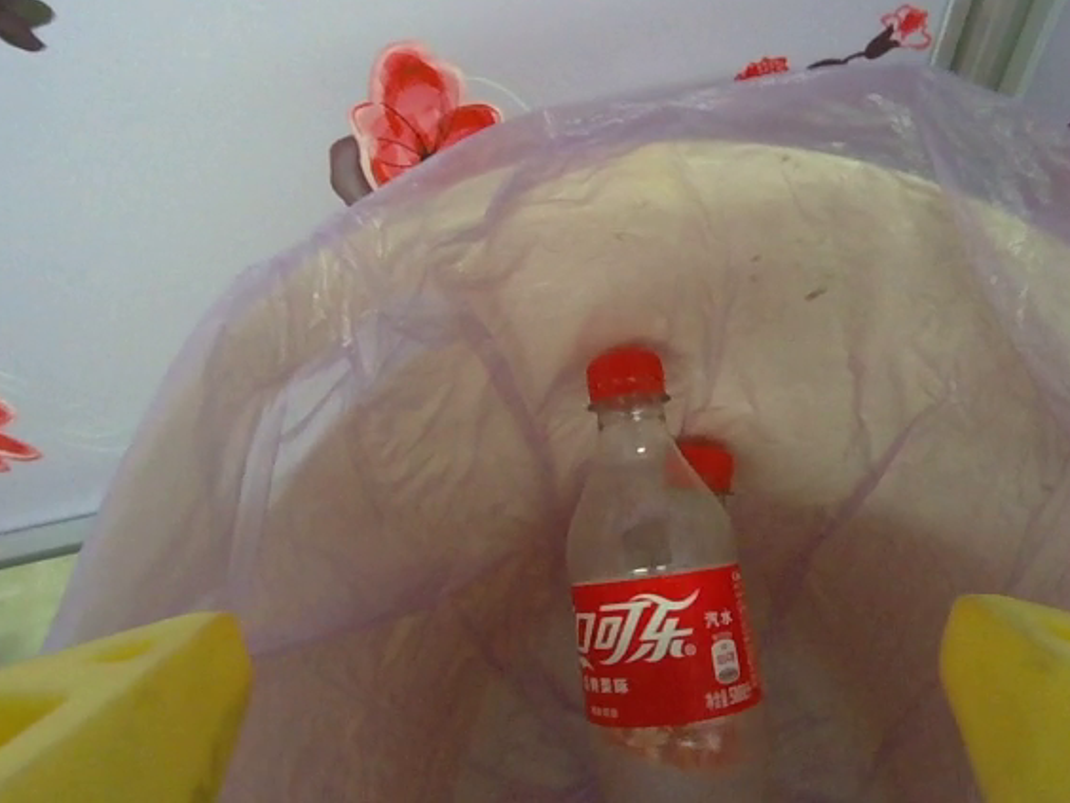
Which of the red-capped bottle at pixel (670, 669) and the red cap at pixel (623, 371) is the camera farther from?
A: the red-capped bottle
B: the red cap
B
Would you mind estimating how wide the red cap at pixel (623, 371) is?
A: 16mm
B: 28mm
B
